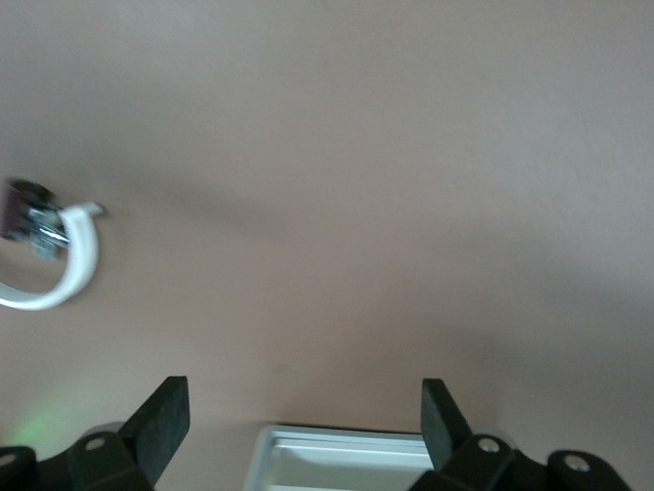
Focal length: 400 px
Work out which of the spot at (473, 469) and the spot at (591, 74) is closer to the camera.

The spot at (473, 469), I think.

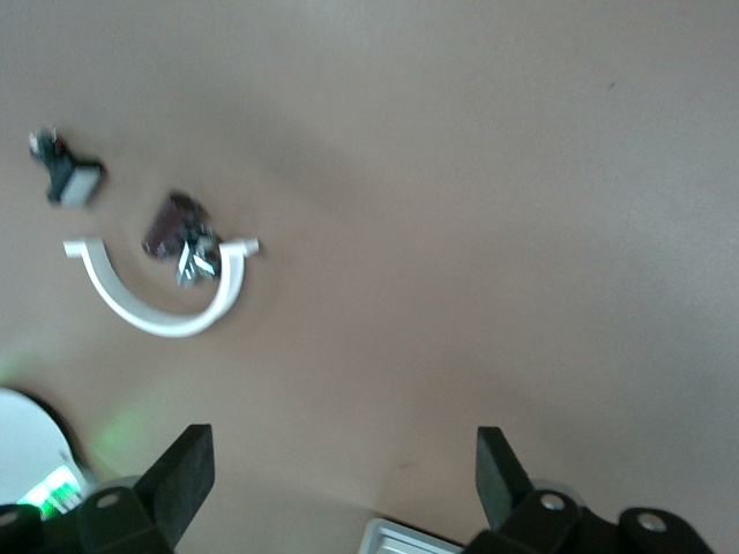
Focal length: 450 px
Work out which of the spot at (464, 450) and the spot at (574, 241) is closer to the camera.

The spot at (574, 241), I think.

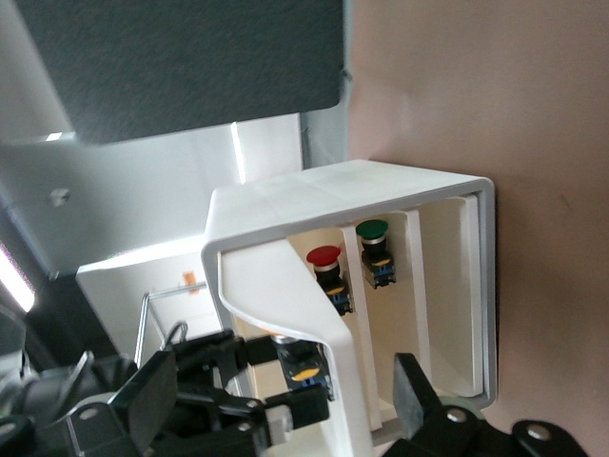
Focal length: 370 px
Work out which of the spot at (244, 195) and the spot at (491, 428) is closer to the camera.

The spot at (491, 428), I think.

